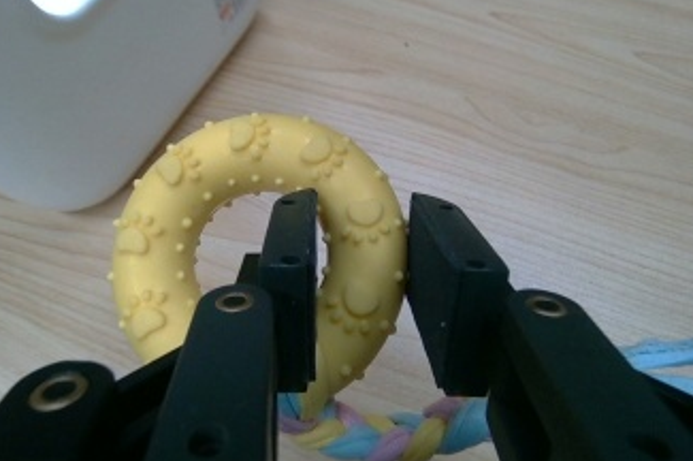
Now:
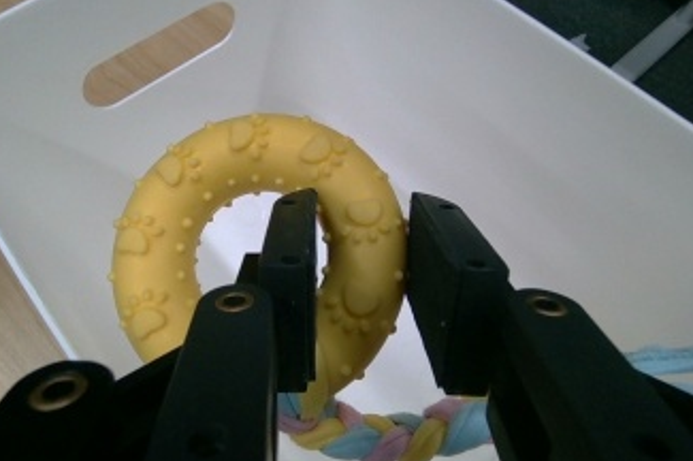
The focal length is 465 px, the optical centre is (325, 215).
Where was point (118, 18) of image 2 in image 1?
out of view
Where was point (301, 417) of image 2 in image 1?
moved
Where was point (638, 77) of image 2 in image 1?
out of view
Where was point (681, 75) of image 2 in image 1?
out of view
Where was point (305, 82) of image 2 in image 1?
out of view
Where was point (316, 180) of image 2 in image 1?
moved
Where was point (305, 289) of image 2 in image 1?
on the gripper
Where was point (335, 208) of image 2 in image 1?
moved
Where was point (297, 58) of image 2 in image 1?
out of view
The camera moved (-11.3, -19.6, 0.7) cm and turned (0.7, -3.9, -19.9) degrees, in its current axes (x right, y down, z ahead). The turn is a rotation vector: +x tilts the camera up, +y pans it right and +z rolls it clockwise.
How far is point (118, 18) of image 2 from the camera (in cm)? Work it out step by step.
Match in image 1: out of view, so can't triangulate
Depth by eye: about 18.9 cm
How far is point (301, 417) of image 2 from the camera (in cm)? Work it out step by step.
Match in image 1: it moved, so can't triangulate
Depth by eye: about 9.0 cm
